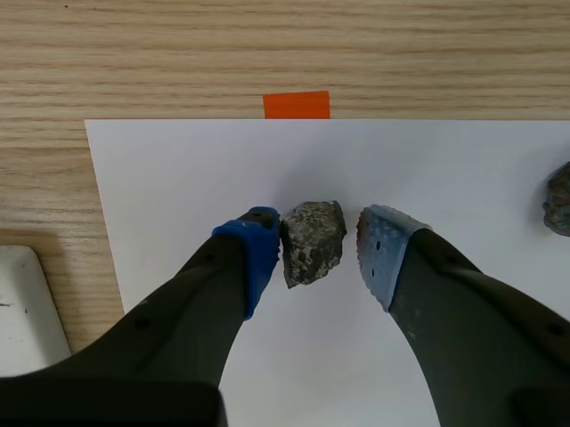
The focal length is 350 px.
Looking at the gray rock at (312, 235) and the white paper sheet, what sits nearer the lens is the gray rock.
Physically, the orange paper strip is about 0.020 meters in length.
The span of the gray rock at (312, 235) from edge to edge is 0.021 meters.
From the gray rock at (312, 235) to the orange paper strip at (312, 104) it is 0.044 meters.
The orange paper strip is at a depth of 0.110 meters.
